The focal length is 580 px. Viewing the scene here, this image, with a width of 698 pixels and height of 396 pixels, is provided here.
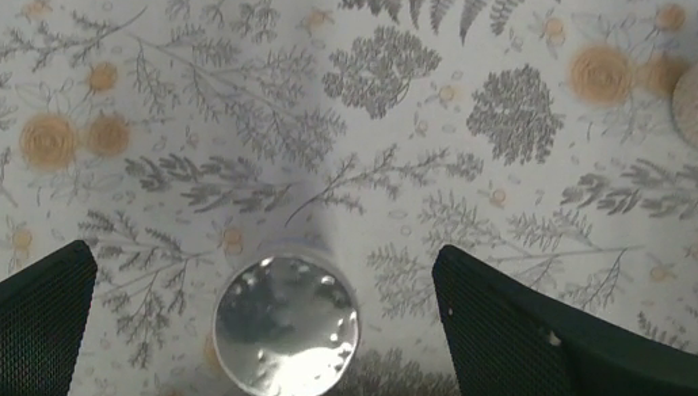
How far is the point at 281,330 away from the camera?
0.720 feet

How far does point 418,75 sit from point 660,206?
0.171m

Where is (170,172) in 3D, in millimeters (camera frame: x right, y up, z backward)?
(-116, 16, -366)

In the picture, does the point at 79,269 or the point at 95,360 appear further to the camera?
the point at 95,360

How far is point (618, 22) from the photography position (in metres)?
0.391

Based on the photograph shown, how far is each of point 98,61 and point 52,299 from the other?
296 millimetres

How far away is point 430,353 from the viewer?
37.5 centimetres

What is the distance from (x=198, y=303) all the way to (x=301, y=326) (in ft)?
0.544

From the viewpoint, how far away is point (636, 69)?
391mm

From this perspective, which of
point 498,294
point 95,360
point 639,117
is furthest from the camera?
point 639,117

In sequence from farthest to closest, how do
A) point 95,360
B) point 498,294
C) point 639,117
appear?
point 639,117 → point 95,360 → point 498,294

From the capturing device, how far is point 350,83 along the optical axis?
37.7 centimetres

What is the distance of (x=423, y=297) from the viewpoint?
1.234 feet

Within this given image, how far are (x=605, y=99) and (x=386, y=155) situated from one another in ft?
0.467

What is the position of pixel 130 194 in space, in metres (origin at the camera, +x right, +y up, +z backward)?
(-0.142, 0.002, -0.364)

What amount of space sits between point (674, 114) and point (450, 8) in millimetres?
153

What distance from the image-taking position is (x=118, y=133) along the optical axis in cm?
36.5

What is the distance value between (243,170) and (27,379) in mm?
275

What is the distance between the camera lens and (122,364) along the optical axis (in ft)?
1.183

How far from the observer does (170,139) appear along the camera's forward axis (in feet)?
1.204

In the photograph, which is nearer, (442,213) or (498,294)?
(498,294)

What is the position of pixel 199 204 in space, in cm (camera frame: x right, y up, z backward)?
(-9.7, -0.4, -36.7)
